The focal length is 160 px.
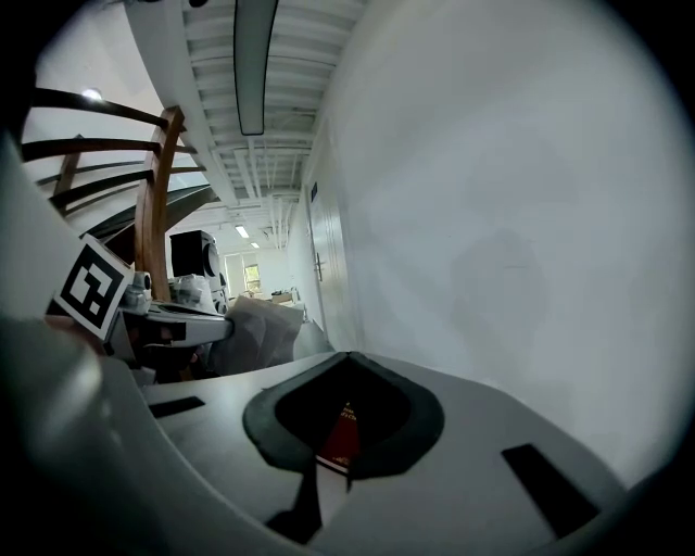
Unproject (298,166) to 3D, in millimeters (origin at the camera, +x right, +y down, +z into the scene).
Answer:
(-783, -1600, 2179)

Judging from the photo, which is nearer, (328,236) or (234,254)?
(328,236)

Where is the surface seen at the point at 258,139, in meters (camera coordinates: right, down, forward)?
(-0.954, -1.394, 1.312)

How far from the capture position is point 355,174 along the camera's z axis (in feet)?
2.688

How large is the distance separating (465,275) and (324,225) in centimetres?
133.5

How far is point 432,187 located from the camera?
0.420 m

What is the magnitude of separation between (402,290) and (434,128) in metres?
0.560

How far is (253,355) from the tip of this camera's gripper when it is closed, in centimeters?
13.7

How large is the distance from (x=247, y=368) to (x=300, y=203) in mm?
2863

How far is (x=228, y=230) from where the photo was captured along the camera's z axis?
3.437 m

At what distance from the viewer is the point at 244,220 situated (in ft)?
11.175

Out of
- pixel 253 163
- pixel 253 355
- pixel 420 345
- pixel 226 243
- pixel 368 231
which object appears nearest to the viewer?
pixel 253 355

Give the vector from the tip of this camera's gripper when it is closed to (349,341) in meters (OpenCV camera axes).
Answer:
(0.003, 0.532, 1.203)

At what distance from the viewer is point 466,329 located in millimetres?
382

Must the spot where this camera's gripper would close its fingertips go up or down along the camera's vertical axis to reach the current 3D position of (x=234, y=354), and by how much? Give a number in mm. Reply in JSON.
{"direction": "down", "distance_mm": 47}

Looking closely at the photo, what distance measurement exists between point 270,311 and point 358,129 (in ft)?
3.122

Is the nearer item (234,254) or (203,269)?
(203,269)

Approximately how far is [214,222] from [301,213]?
249.7 cm

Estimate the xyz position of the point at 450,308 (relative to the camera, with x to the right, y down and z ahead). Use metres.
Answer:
(0.294, 0.109, 0.430)

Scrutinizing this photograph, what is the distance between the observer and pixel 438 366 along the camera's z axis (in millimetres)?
478

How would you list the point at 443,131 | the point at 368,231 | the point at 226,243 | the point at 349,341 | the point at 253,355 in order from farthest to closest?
the point at 226,243, the point at 349,341, the point at 368,231, the point at 443,131, the point at 253,355

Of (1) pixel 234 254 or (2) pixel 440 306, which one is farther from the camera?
(1) pixel 234 254

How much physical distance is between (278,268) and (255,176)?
2722 millimetres

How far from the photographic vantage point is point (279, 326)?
21.3 centimetres

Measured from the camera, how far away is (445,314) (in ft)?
1.459

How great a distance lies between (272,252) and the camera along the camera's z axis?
13.759 ft

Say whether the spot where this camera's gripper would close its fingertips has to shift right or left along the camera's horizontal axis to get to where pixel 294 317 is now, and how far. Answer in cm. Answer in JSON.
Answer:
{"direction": "left", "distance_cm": 7.9}
